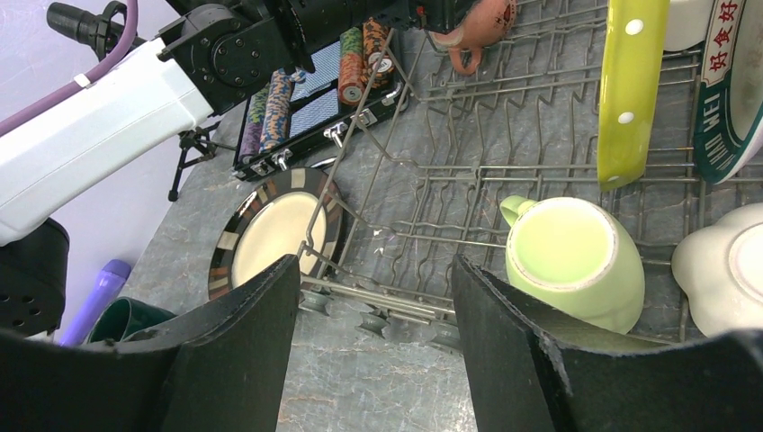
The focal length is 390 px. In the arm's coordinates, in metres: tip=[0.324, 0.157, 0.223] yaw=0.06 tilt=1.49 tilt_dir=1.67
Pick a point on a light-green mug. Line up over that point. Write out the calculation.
Light-green mug: at (573, 260)
Where the gripper would land: (513, 368)
Error right in the picture ≈ 0.065 m
Error up in the picture ≈ 0.027 m
Picture right, in the arm's axes = (cos(yaw), sin(yaw)) = (cos(0.06), sin(0.06)) = (0.998, 0.060)
Picture up, in the arm's axes = (-sin(yaw), cos(yaw)) = (-0.060, 0.998)
Move = error right × picture right + error up × picture up = 0.065 × (0.998, 0.060) + 0.027 × (-0.060, 0.998) = (0.063, 0.031) m
Goal = tip + move = (0.324, 0.157) + (0.063, 0.031) = (0.387, 0.188) m
Length of the move = √(0.063² + 0.031²) = 0.070 m
Already lined up (within 0.02 m)? 0.070 ≥ 0.02, so no
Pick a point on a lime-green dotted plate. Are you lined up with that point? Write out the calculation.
Lime-green dotted plate: at (637, 17)
Where the gripper would land: (513, 368)
Error right in the picture ≈ 0.125 m
Error up in the picture ≈ 0.113 m
Picture right, in the arm's axes = (cos(yaw), sin(yaw)) = (cos(0.06), sin(0.06)) = (0.998, 0.060)
Picture up, in the arm's axes = (-sin(yaw), cos(yaw)) = (-0.060, 0.998)
Move = error right × picture right + error up × picture up = 0.125 × (0.998, 0.060) + 0.113 × (-0.060, 0.998) = (0.118, 0.120) m
Goal = tip + move = (0.324, 0.157) + (0.118, 0.120) = (0.442, 0.277) m
Length of the move = √(0.118² + 0.120²) = 0.168 m
Lined up (within 0.02 m)? 0.168 ≥ 0.02, so no
